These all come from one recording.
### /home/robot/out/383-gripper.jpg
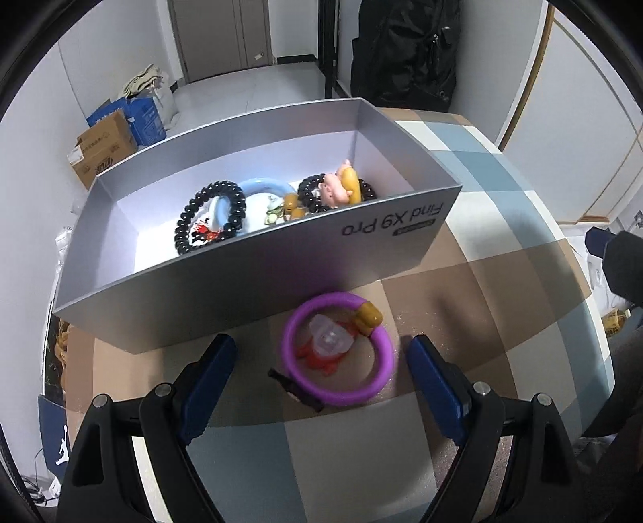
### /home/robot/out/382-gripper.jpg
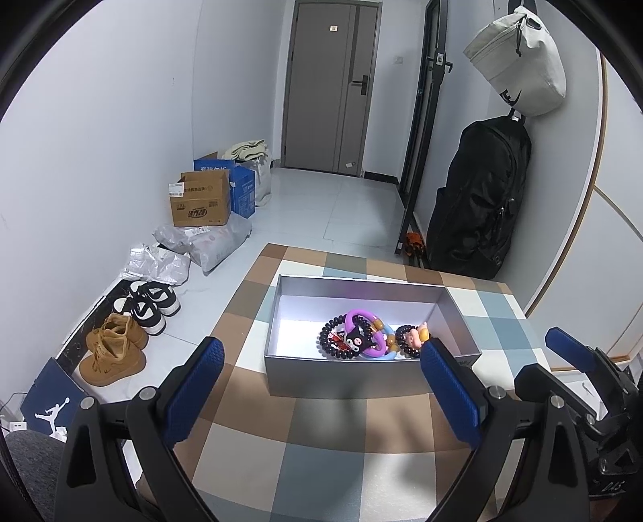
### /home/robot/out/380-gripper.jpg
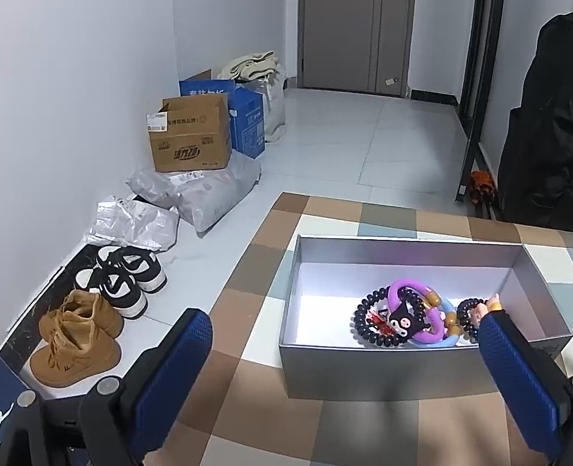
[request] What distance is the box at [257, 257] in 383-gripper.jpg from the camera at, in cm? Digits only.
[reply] 8.0
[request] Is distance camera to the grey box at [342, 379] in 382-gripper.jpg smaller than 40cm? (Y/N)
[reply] Y
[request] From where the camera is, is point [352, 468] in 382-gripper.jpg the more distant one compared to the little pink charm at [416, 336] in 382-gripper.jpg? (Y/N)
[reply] N
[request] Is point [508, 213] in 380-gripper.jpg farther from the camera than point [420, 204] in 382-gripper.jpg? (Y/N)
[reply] N
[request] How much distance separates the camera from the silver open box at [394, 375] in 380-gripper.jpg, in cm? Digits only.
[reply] 17.3
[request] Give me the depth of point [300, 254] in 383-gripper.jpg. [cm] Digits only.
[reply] 8.7
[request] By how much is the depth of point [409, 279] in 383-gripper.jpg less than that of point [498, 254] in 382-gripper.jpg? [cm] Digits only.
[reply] 32.6
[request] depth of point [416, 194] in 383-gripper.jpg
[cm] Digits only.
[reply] 8.1
